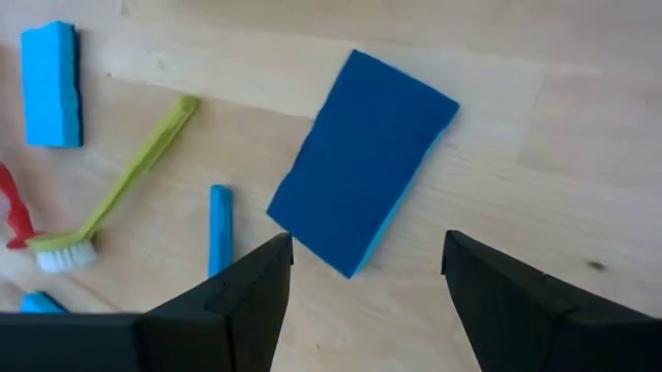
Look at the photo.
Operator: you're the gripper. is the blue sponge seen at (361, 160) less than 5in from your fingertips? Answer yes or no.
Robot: yes
